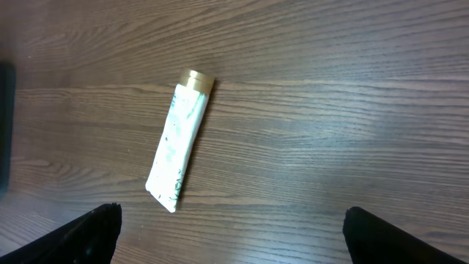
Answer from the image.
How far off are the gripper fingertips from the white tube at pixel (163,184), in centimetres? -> Distance from the claw tips to the white tube is estimated at 30.4 cm.
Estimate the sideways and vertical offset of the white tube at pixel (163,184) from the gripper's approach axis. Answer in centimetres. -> To center the white tube at pixel (163,184) on the tool axis, the gripper moves 11.0 cm left and 16.1 cm down.
